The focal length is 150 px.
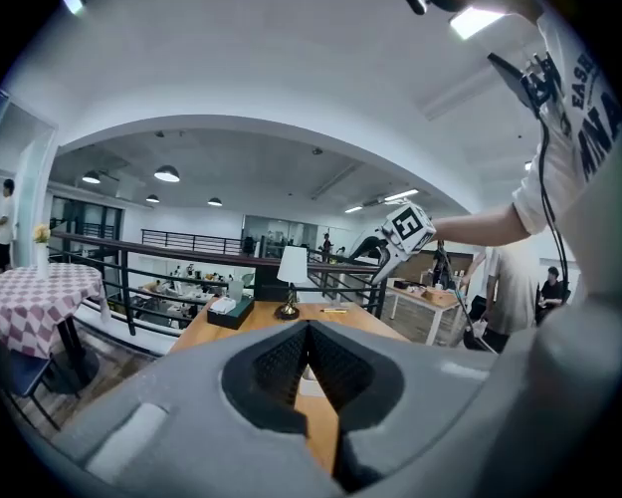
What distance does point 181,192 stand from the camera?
4.405 m

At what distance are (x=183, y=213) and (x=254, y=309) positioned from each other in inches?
251.43

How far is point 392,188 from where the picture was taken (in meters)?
4.319

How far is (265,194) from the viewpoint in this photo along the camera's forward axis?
5.506 m

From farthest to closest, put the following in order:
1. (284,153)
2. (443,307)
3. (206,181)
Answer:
1. (206,181)
2. (284,153)
3. (443,307)

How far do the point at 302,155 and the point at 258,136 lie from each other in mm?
1179

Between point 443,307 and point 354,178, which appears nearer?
point 443,307

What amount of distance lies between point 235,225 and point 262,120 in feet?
17.041

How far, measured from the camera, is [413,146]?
152.5 centimetres

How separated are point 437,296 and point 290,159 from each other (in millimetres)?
4196

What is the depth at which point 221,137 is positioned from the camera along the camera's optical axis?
268.6 centimetres

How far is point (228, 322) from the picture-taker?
0.564 meters

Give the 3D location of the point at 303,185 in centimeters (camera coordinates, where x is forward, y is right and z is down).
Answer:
(524.5, -29.0, -231.1)

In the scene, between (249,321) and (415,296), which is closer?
(249,321)

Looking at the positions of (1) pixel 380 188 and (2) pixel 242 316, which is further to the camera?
(1) pixel 380 188

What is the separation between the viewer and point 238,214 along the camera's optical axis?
5516mm

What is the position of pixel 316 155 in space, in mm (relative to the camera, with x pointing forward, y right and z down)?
(3446, 153, -2354)

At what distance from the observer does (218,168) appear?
4.025 meters

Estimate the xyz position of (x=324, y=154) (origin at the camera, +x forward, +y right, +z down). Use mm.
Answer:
(3367, 348, -2334)

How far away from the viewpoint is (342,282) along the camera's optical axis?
2.621m

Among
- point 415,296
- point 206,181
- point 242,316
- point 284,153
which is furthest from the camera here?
point 206,181

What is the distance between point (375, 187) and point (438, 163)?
2.890 m

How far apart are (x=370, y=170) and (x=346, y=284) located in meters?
3.074
